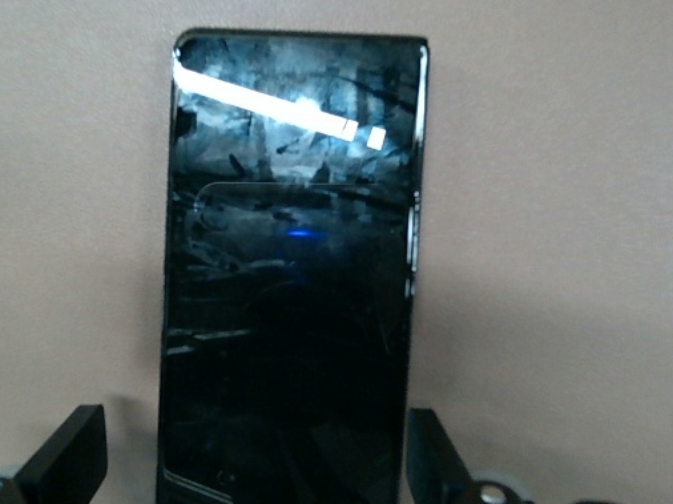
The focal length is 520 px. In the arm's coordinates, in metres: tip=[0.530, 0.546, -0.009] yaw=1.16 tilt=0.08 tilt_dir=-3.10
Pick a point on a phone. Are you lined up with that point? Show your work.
Phone: at (297, 144)
Spot straight below the gripper: (262, 420)
Offset right in the picture ≈ 0.013 m
Offset up in the picture ≈ 0.084 m
Picture right, in the arm's axes = (cos(yaw), sin(yaw)) = (cos(1.16), sin(1.16)) = (0.399, 0.917)
Picture up, in the arm's axes = (-sin(yaw), cos(yaw)) = (-0.917, 0.399)
Move = offset right × picture right + offset up × picture up = 0.013 × (0.399, 0.917) + 0.084 × (-0.917, 0.399) = (-0.072, 0.045) m
Goal = tip + move = (0.530, 0.546) + (-0.072, 0.045) = (0.458, 0.591) m
Length of the move = √((-0.072)² + 0.045²) = 0.085 m
Lined up (within 0.02 m)? 0.085 ≥ 0.02, so no
